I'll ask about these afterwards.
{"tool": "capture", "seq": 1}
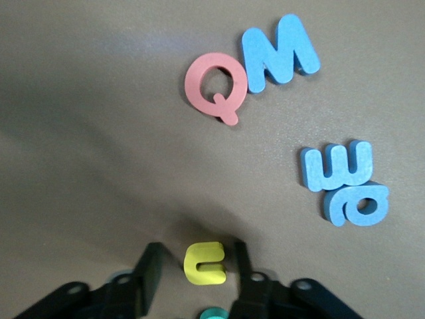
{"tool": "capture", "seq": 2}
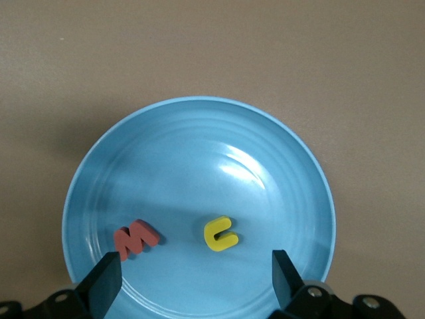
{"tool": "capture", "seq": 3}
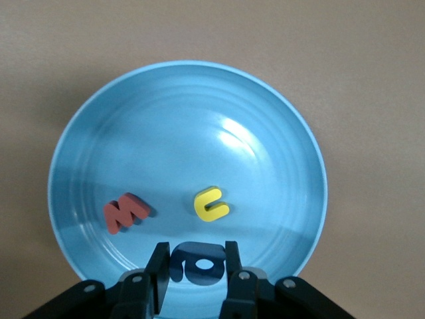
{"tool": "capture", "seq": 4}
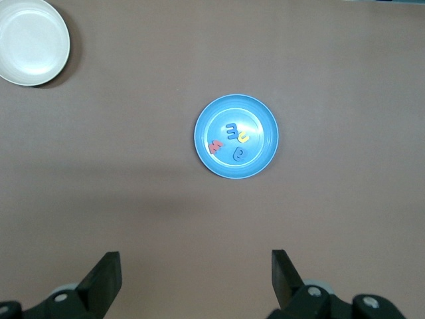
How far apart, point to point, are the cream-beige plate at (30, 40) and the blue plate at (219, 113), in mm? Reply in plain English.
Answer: Straight-line distance, the cream-beige plate at (30, 40) to the blue plate at (219, 113): 477 millimeters.
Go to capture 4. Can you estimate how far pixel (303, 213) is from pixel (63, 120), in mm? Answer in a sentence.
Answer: Pixel (63, 120) and pixel (303, 213) sit about 631 millimeters from each other.
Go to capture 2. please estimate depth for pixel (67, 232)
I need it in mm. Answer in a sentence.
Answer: Pixel (67, 232) lies at roughly 180 millimeters from the camera.
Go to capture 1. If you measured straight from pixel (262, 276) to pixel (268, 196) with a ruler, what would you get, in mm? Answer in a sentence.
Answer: In the real scene, pixel (262, 276) and pixel (268, 196) are separated by 48 millimeters, point to point.
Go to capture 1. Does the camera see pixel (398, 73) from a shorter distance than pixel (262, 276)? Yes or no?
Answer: No.
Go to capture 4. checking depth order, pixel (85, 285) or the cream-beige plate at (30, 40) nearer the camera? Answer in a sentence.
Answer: Between pixel (85, 285) and the cream-beige plate at (30, 40), the one closer to the camera is pixel (85, 285).
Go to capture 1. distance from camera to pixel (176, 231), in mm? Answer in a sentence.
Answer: The depth of pixel (176, 231) is 153 millimeters.
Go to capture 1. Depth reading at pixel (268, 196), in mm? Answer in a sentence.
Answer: The estimated depth of pixel (268, 196) from the camera is 150 millimeters.
